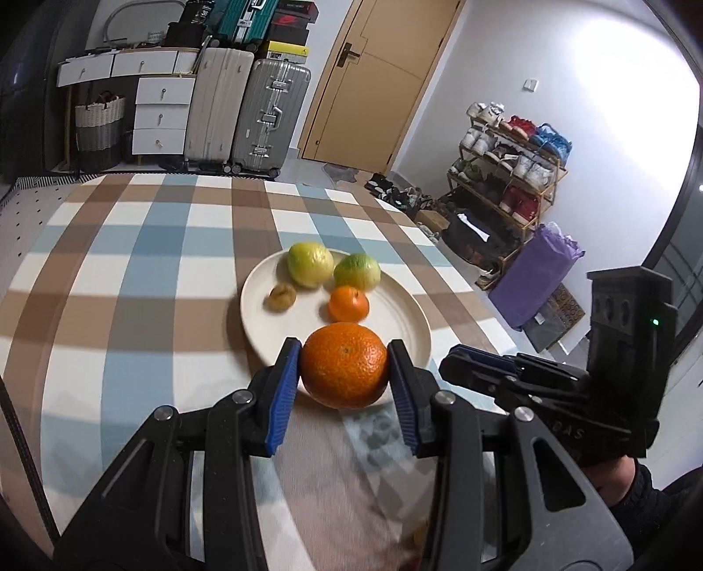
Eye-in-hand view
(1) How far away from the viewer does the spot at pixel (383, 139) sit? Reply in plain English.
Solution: The depth is 7.6 ft.
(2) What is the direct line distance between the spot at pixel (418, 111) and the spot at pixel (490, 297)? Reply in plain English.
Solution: Estimated: 6.1 ft.
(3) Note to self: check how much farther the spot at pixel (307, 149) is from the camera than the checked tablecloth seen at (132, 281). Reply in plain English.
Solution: Depth difference is 6.3 ft.
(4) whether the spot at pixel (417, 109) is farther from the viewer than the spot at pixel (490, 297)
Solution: yes
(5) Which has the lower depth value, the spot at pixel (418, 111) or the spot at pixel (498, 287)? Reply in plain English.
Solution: The closer one is the spot at pixel (498, 287).
